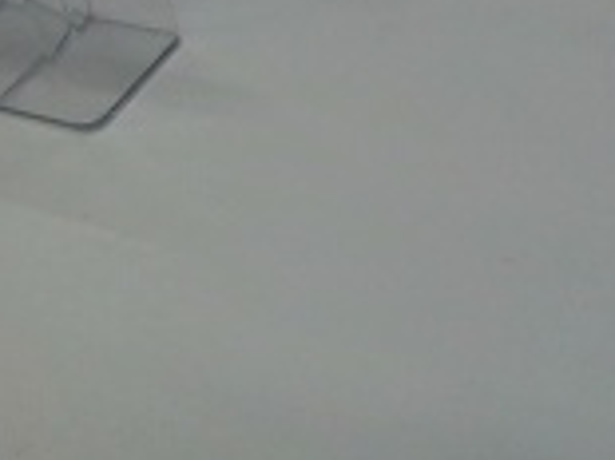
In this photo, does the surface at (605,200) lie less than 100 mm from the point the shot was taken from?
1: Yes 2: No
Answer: 2
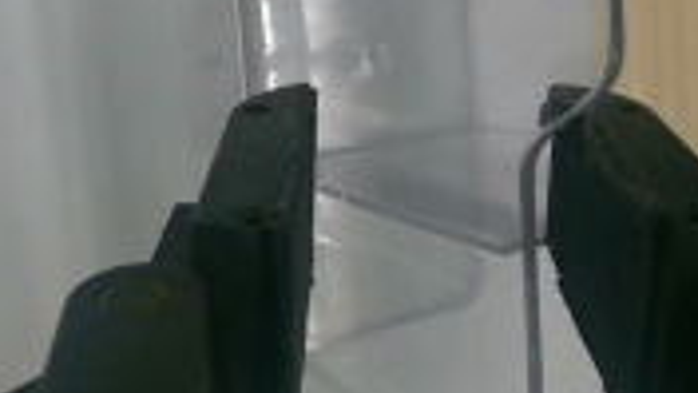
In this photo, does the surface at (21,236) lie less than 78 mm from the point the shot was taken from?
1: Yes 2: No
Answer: 2
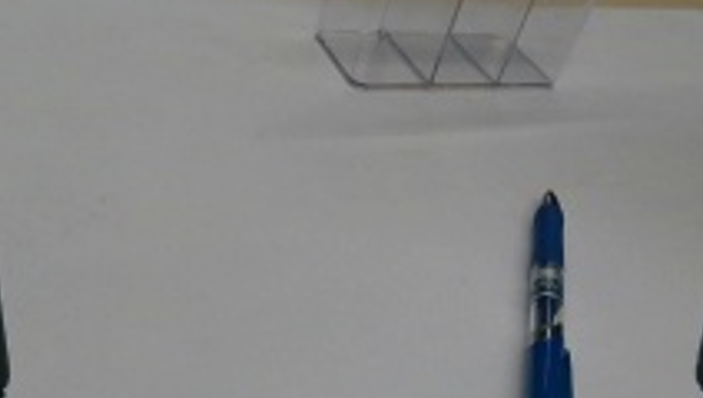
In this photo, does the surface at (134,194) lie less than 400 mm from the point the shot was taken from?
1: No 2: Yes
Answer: 2
